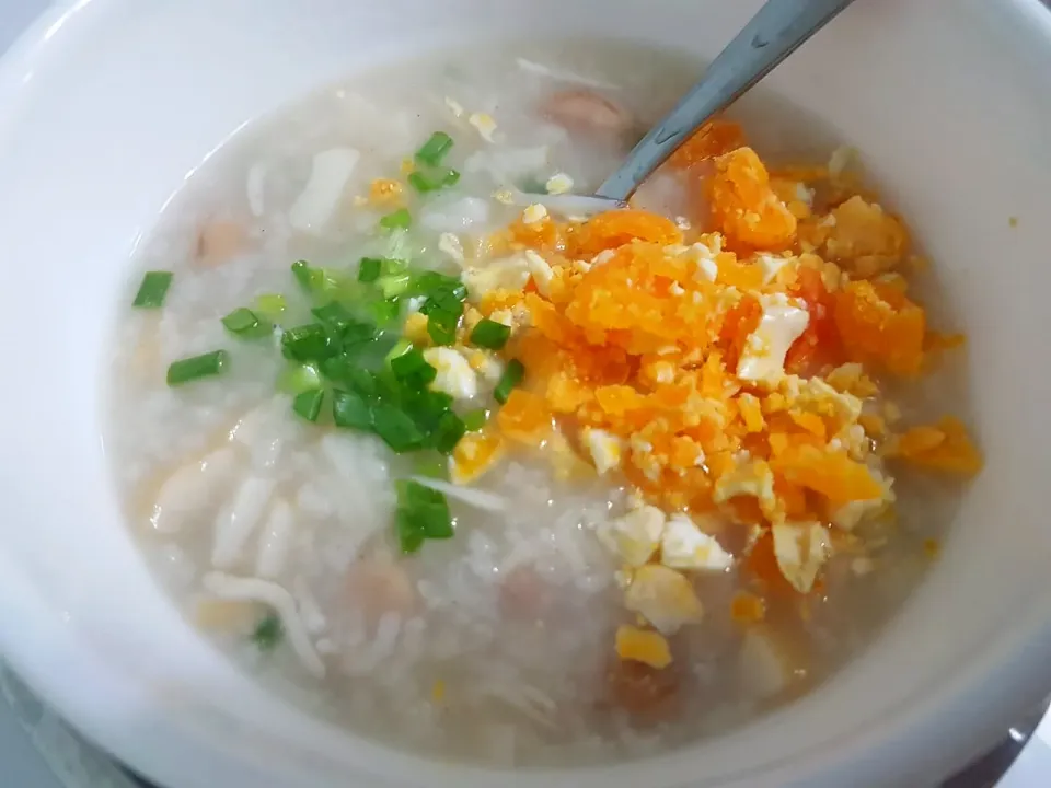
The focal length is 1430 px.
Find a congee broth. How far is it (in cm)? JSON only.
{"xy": [528, 409], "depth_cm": 22.1}
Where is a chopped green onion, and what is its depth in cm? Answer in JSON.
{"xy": [420, 516], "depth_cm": 21.6}
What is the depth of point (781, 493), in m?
0.209
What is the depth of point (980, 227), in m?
0.225
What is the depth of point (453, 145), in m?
0.263
